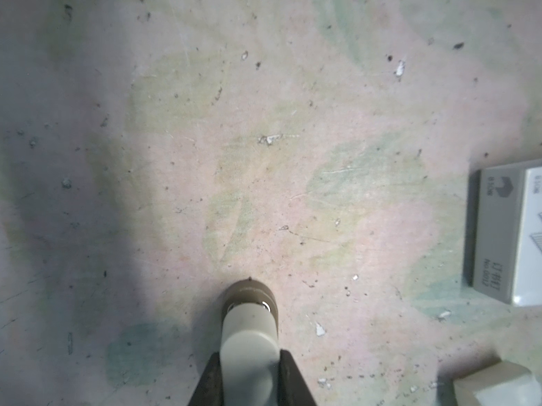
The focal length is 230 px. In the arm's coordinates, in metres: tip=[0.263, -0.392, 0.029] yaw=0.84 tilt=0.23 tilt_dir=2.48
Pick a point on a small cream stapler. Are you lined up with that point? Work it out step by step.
Small cream stapler: at (249, 324)
Going straight down, the gripper lands at: (247, 361)
Error right in the image ≈ 0.001 m
Error up in the image ≈ 0.020 m
Image right, in the arm's axes = (cos(yaw), sin(yaw)) = (cos(0.84), sin(0.84)) = (0.667, 0.745)
Image up, in the arm's axes = (-sin(yaw), cos(yaw)) = (-0.745, 0.667)
Move = error right × image right + error up × image up = 0.001 × (0.667, 0.745) + 0.020 × (-0.745, 0.667) = (-0.014, 0.014) m
New position = tip + move = (0.263, -0.392) + (-0.014, 0.014) = (0.249, -0.378) m
Distance to move = √((-0.014)² + 0.014²) = 0.01980 m
Lined up (within 0.02 m)? 0.01980 < 0.02, so yes
